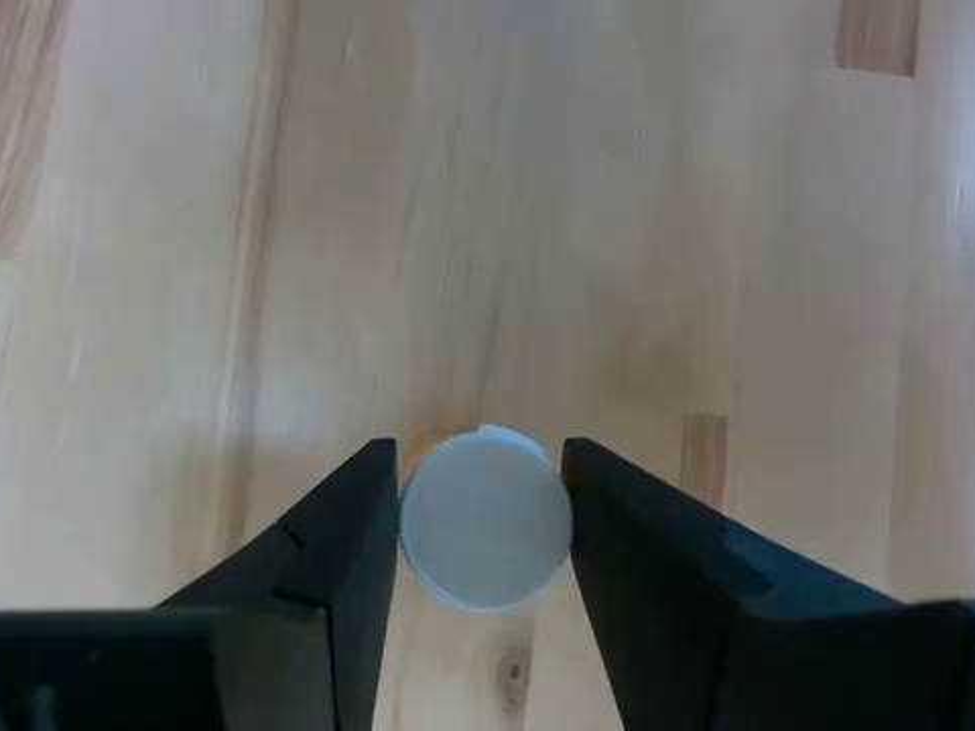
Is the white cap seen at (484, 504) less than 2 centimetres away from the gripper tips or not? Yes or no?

Yes

